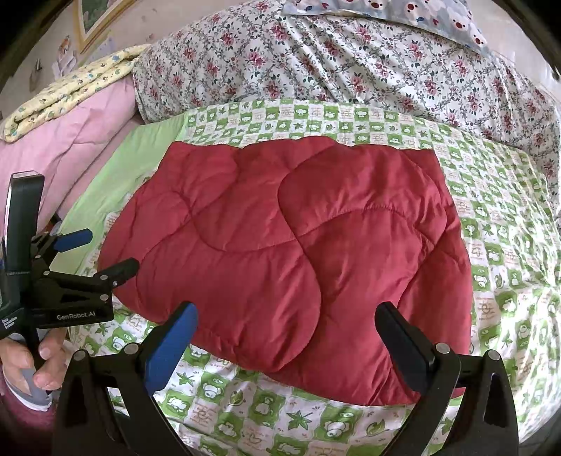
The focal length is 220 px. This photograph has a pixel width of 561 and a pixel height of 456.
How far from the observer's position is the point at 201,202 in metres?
0.245

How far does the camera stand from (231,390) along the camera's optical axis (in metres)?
0.209

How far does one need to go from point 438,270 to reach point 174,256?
25.8cm

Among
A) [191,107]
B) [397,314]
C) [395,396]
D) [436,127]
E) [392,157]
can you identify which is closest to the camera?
[397,314]

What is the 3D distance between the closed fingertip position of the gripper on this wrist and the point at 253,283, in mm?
50

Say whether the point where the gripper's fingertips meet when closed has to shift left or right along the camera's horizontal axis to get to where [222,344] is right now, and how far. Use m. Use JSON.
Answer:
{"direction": "left", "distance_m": 0.054}

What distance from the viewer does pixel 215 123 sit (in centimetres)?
57.1

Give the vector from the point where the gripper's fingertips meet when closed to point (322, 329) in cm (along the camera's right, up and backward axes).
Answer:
(2.7, -3.0, -1.9)

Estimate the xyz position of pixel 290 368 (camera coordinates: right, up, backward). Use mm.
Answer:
(4, -99, -146)

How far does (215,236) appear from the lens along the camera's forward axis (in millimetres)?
205

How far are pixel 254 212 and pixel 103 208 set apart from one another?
53.4 centimetres

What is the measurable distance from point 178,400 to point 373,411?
9.30 inches

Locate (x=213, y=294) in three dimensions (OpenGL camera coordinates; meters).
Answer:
(-0.060, -0.046, -0.173)

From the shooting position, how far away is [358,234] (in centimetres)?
18.3

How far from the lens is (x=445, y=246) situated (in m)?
0.171

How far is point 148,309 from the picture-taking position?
19.7 cm

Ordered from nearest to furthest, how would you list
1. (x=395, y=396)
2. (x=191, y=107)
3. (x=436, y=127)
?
(x=395, y=396), (x=436, y=127), (x=191, y=107)

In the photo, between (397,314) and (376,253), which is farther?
(376,253)

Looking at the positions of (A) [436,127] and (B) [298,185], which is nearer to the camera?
(B) [298,185]

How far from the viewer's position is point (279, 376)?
15.2 cm

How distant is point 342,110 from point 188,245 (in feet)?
1.662

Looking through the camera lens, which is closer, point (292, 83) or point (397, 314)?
point (397, 314)

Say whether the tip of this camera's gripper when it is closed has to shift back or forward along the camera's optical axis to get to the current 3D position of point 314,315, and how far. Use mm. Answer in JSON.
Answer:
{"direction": "forward", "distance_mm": 25}

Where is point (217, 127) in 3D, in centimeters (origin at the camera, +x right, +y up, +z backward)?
(-20.5, 34.4, -57.0)

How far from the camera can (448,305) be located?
13.7cm

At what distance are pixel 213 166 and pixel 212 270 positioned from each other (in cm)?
16.8

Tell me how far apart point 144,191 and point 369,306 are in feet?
1.142
